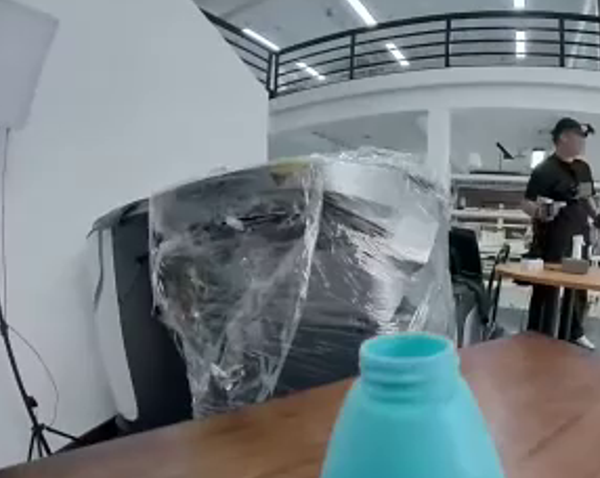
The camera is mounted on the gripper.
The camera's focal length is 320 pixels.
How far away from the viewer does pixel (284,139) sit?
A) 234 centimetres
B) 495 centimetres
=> B) 495 centimetres
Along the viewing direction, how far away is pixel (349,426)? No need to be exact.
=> 6 centimetres.
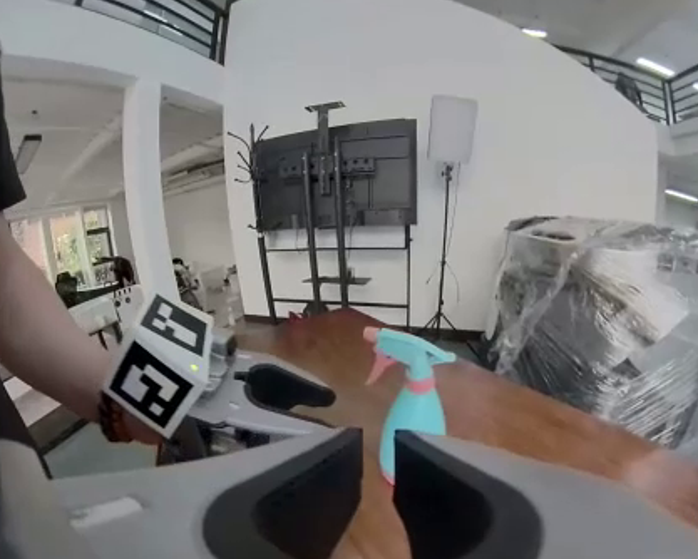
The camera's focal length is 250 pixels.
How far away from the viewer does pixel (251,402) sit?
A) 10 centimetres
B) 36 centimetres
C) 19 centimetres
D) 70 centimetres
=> C) 19 centimetres
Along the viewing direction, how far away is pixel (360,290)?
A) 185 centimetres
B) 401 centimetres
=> A) 185 centimetres
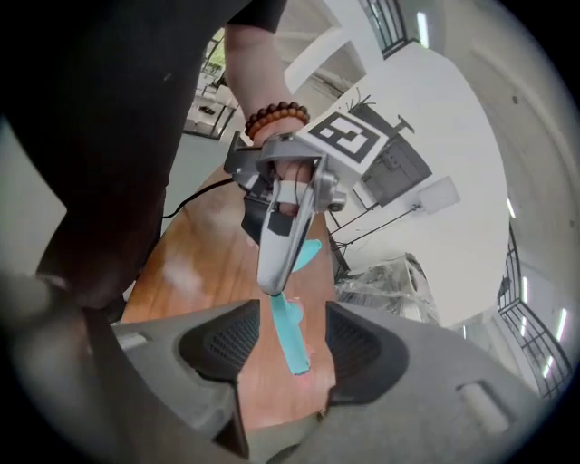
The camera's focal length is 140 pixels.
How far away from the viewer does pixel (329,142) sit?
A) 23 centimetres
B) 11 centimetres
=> B) 11 centimetres
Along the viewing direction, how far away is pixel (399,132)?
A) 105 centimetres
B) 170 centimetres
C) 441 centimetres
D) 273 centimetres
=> A) 105 centimetres
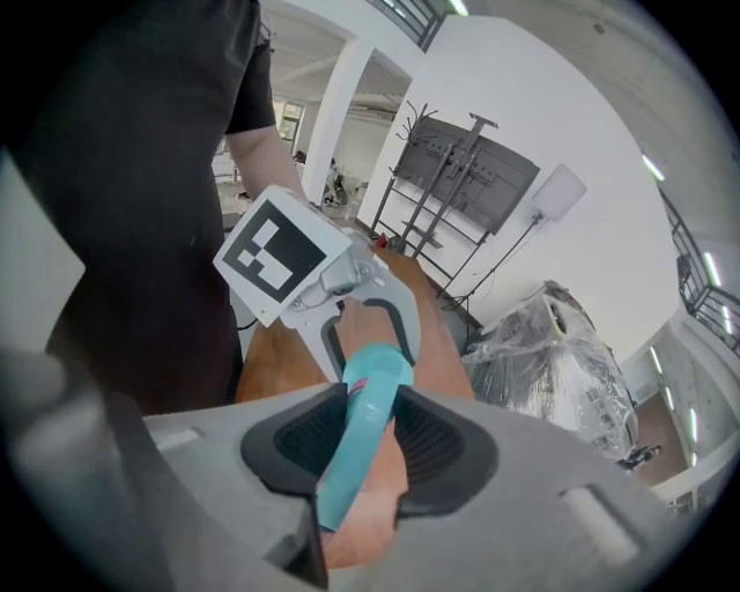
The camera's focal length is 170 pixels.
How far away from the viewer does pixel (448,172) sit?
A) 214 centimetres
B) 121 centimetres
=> B) 121 centimetres
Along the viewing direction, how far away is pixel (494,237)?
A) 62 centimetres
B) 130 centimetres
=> B) 130 centimetres
